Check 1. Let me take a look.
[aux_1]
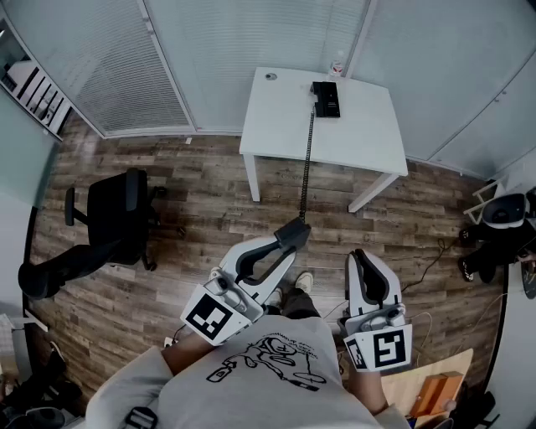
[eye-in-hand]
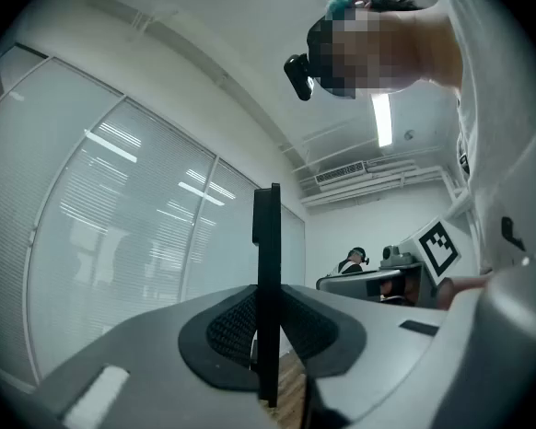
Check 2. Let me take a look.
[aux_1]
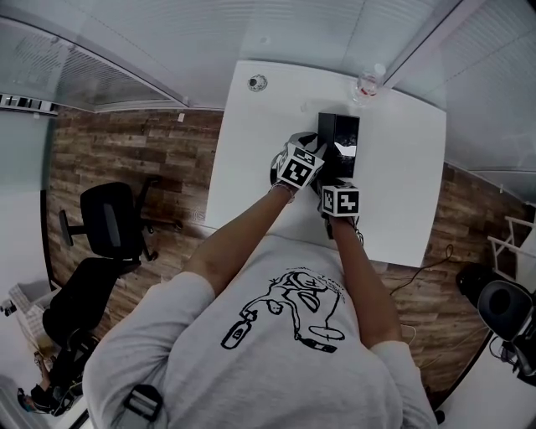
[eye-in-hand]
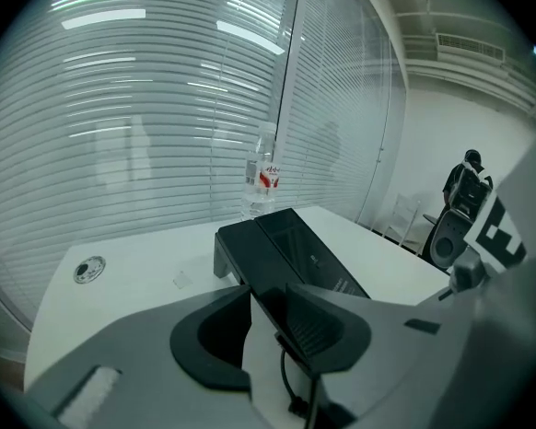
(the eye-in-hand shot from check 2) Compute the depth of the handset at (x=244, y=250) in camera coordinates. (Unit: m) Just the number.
0.12
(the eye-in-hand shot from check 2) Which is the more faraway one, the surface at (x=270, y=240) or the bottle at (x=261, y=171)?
bottle at (x=261, y=171)
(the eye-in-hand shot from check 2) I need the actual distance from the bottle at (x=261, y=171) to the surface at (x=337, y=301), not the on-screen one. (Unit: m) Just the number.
0.21
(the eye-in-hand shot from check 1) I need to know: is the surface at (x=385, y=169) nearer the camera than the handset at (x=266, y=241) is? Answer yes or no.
No
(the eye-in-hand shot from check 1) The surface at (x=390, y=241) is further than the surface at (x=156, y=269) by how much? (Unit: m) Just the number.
1.21
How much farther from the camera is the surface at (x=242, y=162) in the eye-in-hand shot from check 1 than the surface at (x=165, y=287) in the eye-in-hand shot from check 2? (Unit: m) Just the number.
1.49
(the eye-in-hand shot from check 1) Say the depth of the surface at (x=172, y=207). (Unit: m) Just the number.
0.95
